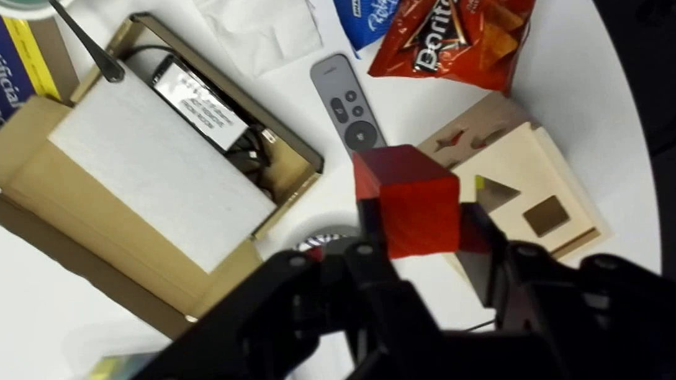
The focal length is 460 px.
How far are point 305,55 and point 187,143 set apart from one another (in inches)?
6.44

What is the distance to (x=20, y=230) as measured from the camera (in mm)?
506

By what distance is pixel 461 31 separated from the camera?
41.8 centimetres

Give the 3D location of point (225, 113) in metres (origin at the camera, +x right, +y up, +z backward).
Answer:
(-0.123, 0.084, -0.495)

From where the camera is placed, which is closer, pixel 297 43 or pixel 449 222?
pixel 449 222

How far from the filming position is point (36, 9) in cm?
43.8

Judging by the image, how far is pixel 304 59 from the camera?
1.661 ft

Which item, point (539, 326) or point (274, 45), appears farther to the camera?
point (274, 45)

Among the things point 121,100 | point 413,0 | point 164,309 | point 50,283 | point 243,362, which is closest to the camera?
point 243,362

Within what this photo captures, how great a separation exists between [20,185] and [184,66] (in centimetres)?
23.9

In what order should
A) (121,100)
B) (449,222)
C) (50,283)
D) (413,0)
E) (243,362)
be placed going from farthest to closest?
(50,283), (121,100), (413,0), (449,222), (243,362)

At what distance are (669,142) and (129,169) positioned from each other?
1385 millimetres

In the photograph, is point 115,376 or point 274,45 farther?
point 115,376

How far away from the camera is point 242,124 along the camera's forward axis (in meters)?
0.499

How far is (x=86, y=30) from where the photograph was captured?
500 millimetres

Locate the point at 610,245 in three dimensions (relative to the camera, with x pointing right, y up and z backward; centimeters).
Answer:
(35.5, -7.3, -59.8)

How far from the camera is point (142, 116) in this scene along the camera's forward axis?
49.2 cm

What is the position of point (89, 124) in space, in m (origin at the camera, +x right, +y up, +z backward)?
(-0.268, 0.071, -0.489)

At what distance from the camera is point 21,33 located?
0.463 metres

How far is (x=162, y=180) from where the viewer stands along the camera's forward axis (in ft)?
1.675

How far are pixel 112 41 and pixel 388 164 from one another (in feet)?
1.306

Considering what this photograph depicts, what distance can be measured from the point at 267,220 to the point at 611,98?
41.9cm

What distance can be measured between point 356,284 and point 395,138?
0.444m
